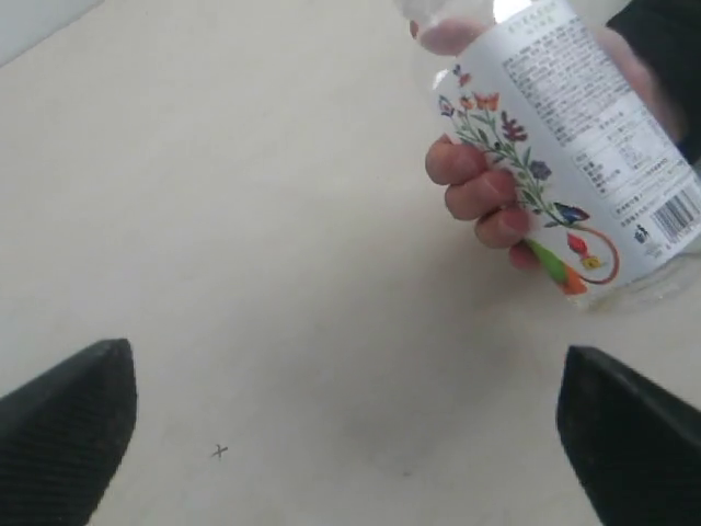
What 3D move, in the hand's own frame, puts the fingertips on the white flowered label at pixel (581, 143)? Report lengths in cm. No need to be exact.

right by 8 cm, up by 4 cm, forward by 9 cm

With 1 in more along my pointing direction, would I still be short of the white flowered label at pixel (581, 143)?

yep

